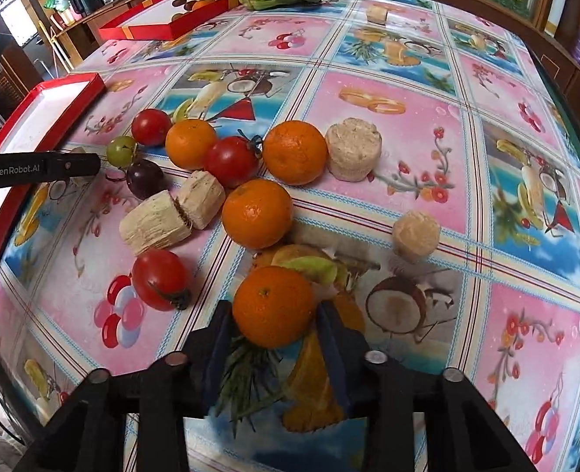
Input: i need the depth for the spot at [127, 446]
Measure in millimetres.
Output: 93 millimetres.
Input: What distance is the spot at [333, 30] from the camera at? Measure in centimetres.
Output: 24.8 centimetres.
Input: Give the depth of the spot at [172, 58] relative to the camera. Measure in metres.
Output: 0.248 metres.
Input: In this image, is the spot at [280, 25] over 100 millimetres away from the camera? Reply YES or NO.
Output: YES.
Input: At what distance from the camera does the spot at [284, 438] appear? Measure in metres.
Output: 0.099 metres.
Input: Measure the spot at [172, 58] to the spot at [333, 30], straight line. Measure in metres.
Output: 0.195 metres.
